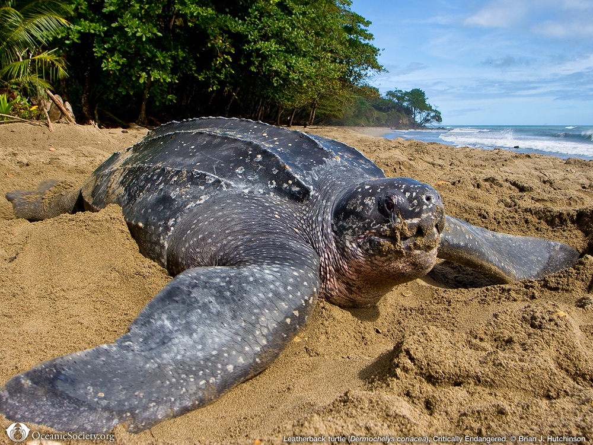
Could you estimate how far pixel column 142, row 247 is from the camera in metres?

Close to 1.65 meters.

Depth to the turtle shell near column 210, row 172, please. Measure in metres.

Around 1.64 meters.

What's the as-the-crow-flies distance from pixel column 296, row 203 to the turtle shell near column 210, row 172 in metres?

Roughly 0.36 meters in a straight line.

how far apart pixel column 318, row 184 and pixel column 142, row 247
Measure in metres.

That's roughly 0.71 meters.

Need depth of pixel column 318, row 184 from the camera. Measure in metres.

The depth is 1.61 meters.

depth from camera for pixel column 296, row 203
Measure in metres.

Close to 1.57 meters.

